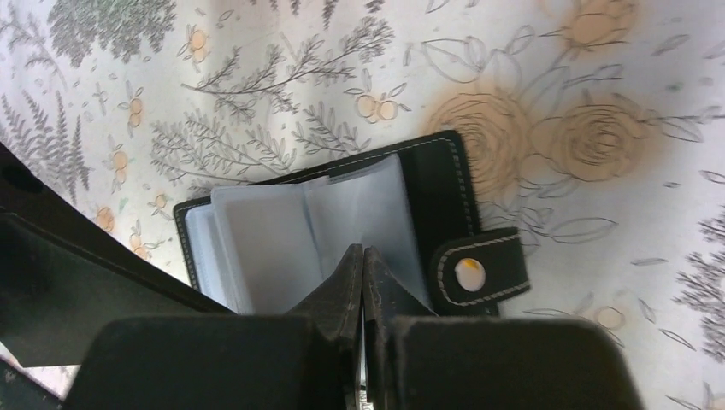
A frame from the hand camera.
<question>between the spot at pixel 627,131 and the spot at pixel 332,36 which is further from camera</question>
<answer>That would be the spot at pixel 332,36.</answer>
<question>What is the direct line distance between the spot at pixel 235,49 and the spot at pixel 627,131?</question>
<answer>Approximately 17.4 cm.</answer>
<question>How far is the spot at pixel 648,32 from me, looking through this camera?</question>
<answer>The camera is 11.7 cm from the spot at pixel 648,32.</answer>
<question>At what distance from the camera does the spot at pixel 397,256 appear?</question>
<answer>Somewhere near 15.3 cm.</answer>
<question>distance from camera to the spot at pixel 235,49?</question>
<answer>Close to 18.5 cm.</answer>
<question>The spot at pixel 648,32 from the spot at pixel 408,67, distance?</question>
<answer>That's roughly 8.0 cm.</answer>
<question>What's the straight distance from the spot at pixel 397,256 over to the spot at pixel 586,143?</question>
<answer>roughly 8.0 cm</answer>
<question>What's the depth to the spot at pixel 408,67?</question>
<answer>Depth: 15.0 cm.</answer>
